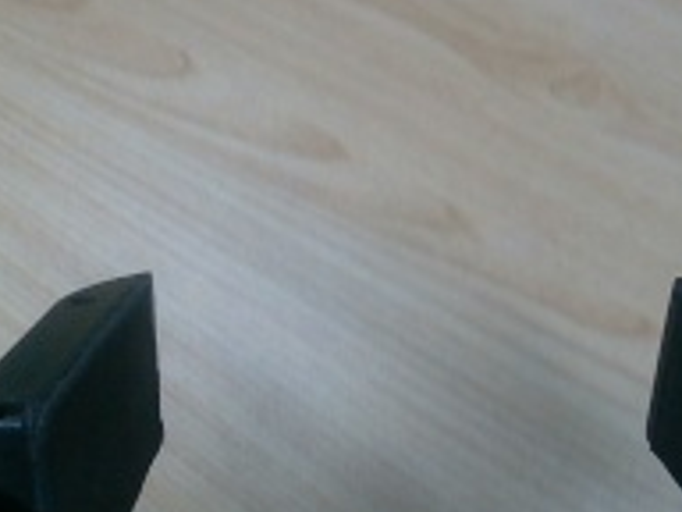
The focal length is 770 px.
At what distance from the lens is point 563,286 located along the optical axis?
178 millimetres

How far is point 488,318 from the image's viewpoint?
173mm

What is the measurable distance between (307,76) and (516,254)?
2.97 inches

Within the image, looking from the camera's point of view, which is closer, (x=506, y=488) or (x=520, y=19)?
(x=506, y=488)

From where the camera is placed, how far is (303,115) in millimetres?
203

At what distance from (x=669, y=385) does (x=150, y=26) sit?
0.174 metres

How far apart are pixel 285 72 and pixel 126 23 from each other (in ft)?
0.161

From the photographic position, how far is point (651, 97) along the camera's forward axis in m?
0.214

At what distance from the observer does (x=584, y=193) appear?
19.4 centimetres

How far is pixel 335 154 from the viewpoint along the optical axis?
197 mm

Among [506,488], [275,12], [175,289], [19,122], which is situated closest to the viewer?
[506,488]

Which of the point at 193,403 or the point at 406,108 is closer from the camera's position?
the point at 193,403

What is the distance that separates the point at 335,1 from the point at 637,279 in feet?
0.384

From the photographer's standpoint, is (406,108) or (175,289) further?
(406,108)

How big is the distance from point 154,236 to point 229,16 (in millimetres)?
78

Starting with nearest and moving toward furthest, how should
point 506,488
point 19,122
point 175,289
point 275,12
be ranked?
point 506,488
point 175,289
point 19,122
point 275,12

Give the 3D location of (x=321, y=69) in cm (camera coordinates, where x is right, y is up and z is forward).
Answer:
(-0.5, 5.1, 21.3)

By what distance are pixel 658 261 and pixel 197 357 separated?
11.0 cm

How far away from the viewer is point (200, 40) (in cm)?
21.7

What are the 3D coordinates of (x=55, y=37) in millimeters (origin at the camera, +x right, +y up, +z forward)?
(-79, 61, 216)

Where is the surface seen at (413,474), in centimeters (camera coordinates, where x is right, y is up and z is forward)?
(1.5, -4.4, 15.2)

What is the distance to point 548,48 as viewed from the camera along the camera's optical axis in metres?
0.223

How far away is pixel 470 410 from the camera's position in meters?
0.160
